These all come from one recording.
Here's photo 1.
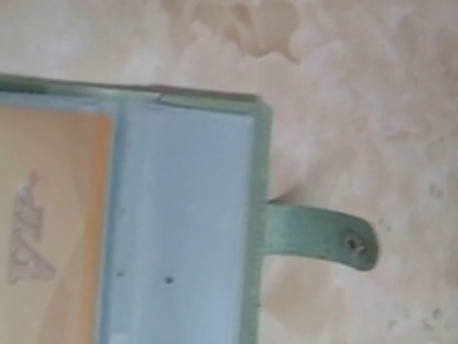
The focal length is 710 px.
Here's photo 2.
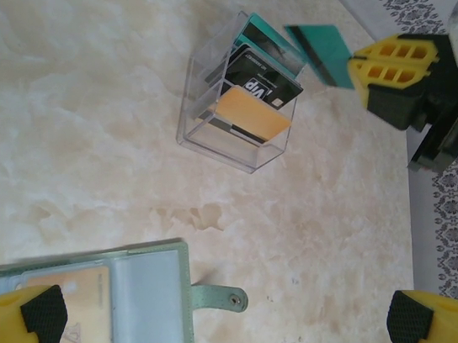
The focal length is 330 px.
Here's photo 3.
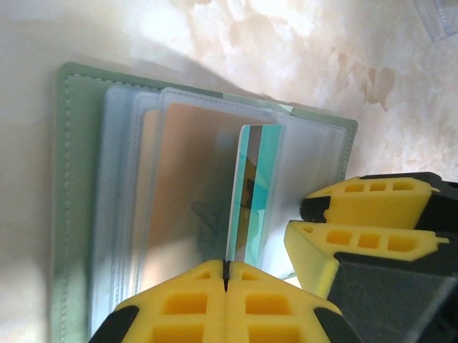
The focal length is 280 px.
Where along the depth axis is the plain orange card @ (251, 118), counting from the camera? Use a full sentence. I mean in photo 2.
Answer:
The camera's distance to the plain orange card @ (251, 118) comes out to 327 mm.
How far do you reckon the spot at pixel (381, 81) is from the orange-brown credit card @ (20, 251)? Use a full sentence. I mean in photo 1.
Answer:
The spot at pixel (381, 81) and the orange-brown credit card @ (20, 251) sit about 207 mm from each other.
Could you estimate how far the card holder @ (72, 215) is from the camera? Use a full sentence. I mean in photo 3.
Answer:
The card holder @ (72, 215) appears at a camera distance of 91 mm.
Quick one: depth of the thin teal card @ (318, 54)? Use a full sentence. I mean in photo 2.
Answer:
The thin teal card @ (318, 54) has a depth from the camera of 286 mm.
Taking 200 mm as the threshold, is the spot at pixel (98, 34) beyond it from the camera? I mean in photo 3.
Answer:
no
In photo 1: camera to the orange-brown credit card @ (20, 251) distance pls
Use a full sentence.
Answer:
The picture puts the orange-brown credit card @ (20, 251) at a depth of 215 mm.
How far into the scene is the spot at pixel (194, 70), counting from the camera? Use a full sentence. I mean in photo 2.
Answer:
The spot at pixel (194, 70) lies at roughly 333 mm from the camera.
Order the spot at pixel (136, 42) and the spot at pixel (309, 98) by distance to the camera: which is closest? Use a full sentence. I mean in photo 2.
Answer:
Between the spot at pixel (136, 42) and the spot at pixel (309, 98), the lens is nearest to the spot at pixel (136, 42).
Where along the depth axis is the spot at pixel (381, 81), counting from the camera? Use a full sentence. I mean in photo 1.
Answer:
Judging by eye, the spot at pixel (381, 81) is 352 mm from the camera.
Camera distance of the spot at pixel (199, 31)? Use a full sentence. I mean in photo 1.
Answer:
Judging by eye, the spot at pixel (199, 31) is 266 mm from the camera.
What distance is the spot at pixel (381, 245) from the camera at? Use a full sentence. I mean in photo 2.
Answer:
The camera sees the spot at pixel (381, 245) at a depth of 602 mm.
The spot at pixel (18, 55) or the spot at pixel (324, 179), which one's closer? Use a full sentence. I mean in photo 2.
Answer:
Comparing the spot at pixel (324, 179) and the spot at pixel (18, 55), the smaller distance from the camera belongs to the spot at pixel (18, 55).
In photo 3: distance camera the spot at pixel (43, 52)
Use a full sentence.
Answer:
Relative to the camera, the spot at pixel (43, 52) sits at a depth of 75 mm.
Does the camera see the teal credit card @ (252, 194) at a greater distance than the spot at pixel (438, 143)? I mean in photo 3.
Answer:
no
